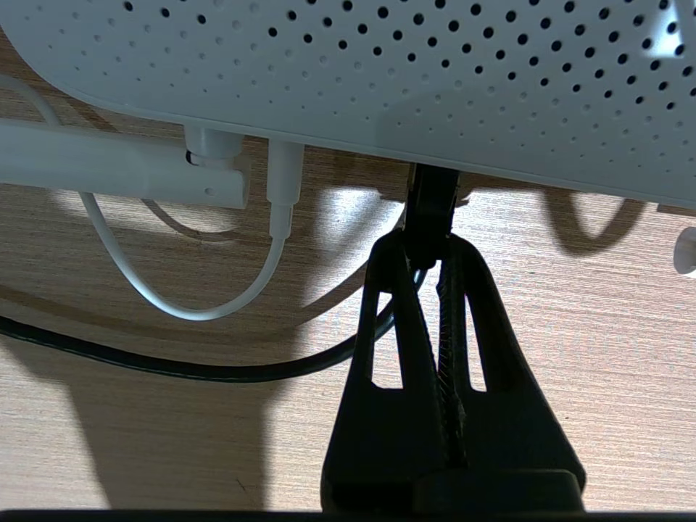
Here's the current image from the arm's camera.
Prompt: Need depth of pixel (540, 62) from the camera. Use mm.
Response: The z-distance from the camera to pixel (540, 62) is 83 mm.

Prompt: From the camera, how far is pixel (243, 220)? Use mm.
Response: The camera sees pixel (243, 220) at a depth of 148 mm.

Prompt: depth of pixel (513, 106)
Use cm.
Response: From the viewpoint of this photo, pixel (513, 106) is 8.8 cm away.

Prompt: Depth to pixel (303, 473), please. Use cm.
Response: Along the camera's viewing axis, pixel (303, 473) is 21.4 cm out.

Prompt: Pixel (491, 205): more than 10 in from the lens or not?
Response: no

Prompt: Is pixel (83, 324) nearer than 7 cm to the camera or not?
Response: no

